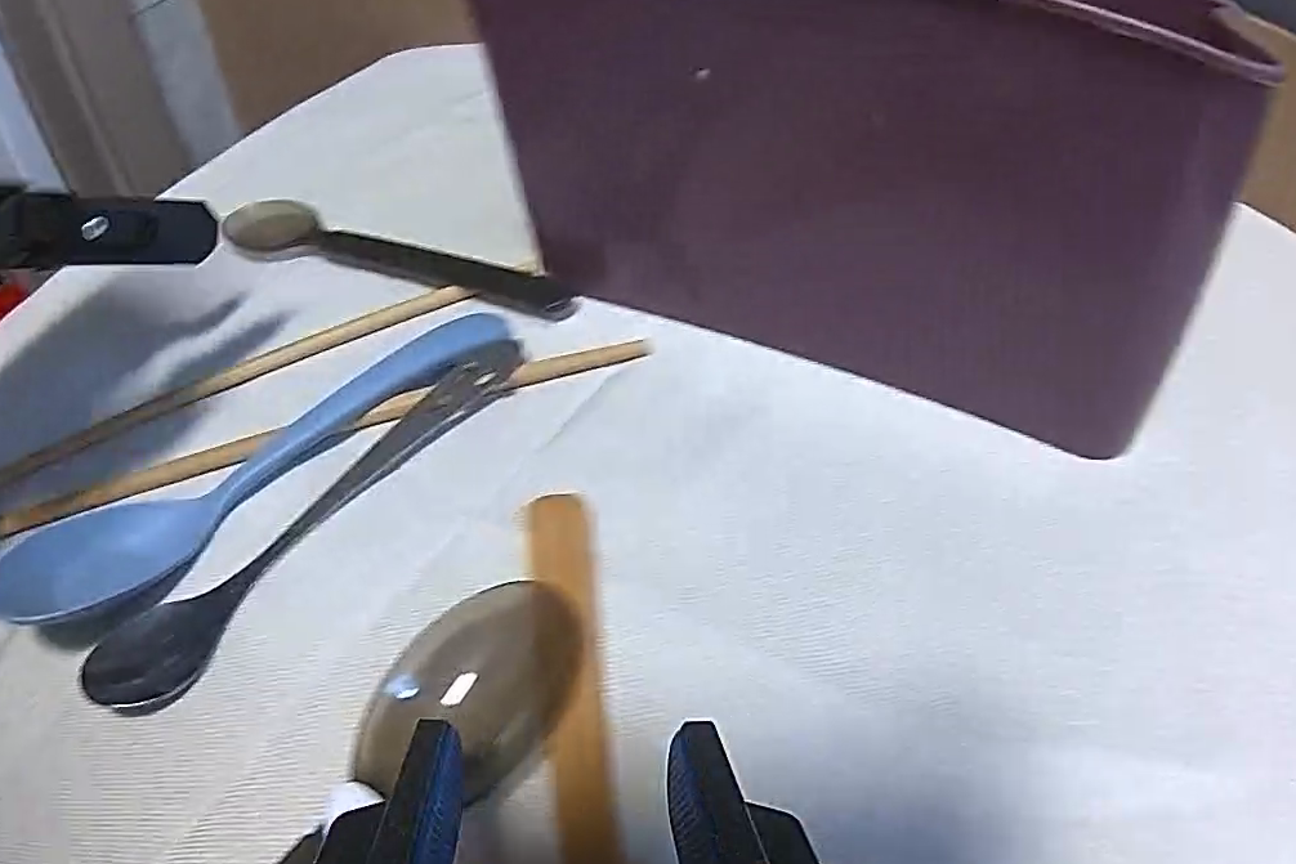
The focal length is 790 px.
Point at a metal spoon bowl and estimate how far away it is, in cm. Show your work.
Location: (482, 683)
Edge pixels: (398, 656), (550, 732)
Apparent span = sqrt((550 - 398)^2 + (732 - 656)^2) = 170 px
Physical span ≈ 3.1 cm
Depth = focal length * physical span / apparent span = 790 * 3.1 / 170 = 14.4 cm
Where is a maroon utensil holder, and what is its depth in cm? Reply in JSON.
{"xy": [862, 165], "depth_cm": 14.2}
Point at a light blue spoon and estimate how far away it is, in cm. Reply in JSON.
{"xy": [210, 507], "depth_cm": 18.9}
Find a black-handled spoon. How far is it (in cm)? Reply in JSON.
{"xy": [385, 249], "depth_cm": 25.3}
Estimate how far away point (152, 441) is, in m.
0.21
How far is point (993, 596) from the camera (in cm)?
14.2
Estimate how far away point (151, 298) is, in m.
0.28
